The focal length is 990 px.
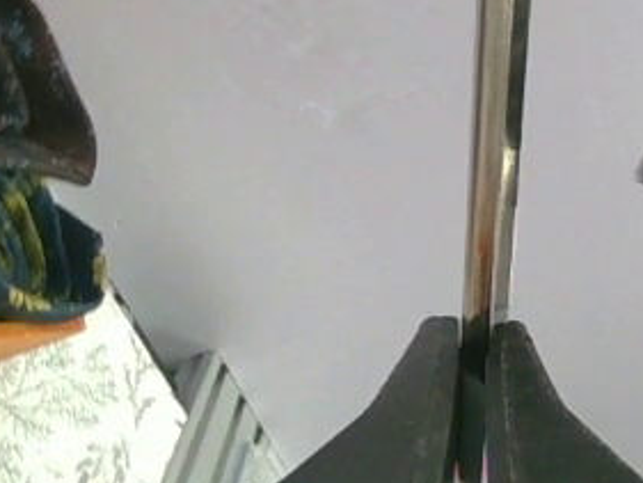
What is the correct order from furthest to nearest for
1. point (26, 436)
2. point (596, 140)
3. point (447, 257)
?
point (447, 257) > point (596, 140) > point (26, 436)

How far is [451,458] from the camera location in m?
0.10

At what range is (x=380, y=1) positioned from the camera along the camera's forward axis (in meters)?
0.62

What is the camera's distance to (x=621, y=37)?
23.88 inches

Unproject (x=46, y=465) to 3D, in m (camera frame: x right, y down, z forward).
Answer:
(-0.139, 0.116, 0.545)

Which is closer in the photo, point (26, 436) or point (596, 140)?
point (26, 436)

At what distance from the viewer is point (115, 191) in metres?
0.72

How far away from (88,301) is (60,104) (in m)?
0.10

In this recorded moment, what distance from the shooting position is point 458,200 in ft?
2.23

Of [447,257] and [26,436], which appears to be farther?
[447,257]

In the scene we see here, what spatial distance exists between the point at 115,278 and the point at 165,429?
0.13 metres

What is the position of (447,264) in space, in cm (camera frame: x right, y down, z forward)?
(9.2, 1.6, 70.2)

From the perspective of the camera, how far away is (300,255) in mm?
719

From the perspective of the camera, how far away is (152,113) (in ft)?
2.25

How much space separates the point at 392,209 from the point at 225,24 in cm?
16.7

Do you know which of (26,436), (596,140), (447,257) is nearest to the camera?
(26,436)

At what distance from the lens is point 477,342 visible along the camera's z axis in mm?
130

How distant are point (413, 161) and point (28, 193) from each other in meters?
0.26

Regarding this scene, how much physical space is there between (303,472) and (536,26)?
0.56m

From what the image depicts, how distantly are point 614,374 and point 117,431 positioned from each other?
0.36m

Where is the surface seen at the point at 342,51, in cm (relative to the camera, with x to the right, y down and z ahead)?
(1.6, -12.3, 64.2)

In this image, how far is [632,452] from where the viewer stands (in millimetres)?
772
